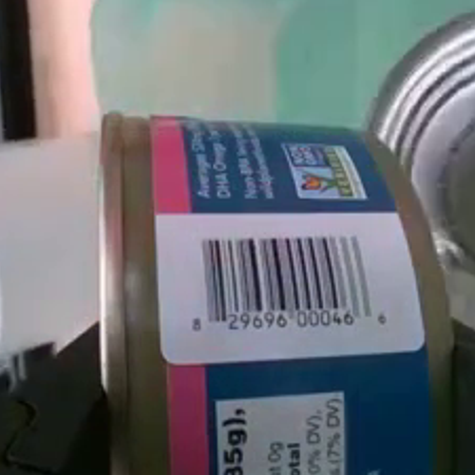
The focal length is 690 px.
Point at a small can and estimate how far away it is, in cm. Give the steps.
Position in the image: (277, 332)
Opposite edges: (104, 350), (450, 350)
Span in pixels = 450 - 104 = 346 px
True span ~ 4.3 cm
Distance from the camera = focal length * true span / span in pixels = 690 * 4.3 / 346 = 8.6 cm
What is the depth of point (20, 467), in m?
0.06
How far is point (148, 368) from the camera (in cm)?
7.7
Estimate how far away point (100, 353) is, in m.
0.09
